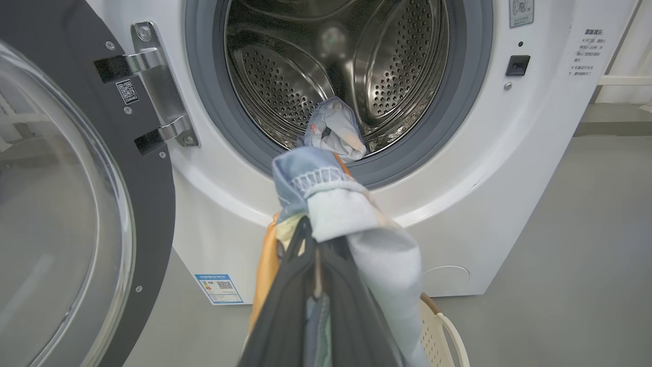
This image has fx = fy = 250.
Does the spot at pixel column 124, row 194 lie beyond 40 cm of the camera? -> No
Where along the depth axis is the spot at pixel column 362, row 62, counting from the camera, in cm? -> About 57.6 cm from the camera.
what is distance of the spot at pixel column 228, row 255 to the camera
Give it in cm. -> Maybe 40.7 cm.
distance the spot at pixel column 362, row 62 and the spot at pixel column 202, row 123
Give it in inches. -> Around 16.3 in, point to point.
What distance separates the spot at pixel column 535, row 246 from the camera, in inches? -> About 23.0 in.
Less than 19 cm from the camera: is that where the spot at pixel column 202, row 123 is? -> No
